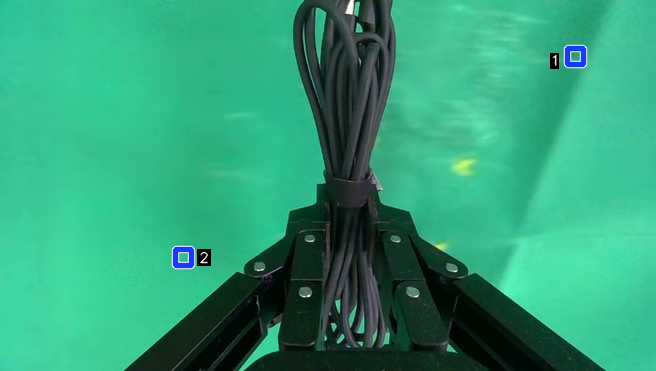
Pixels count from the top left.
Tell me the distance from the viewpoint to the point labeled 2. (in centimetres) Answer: approx. 26.1 centimeters
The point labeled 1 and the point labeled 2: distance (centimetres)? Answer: approx. 29.7 centimeters
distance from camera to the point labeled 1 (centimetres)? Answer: approx. 19.7 centimeters
